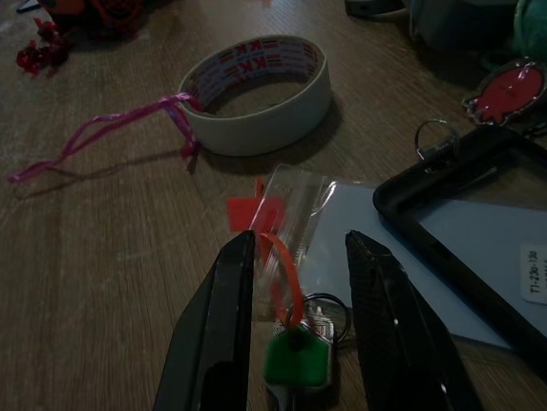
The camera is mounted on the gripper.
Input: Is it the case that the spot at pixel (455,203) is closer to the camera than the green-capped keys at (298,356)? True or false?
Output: False.
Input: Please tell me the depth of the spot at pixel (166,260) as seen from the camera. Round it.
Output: About 7 in.
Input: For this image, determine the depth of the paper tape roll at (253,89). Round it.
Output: About 10 in.
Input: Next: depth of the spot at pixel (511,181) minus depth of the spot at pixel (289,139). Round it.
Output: About -2 in.
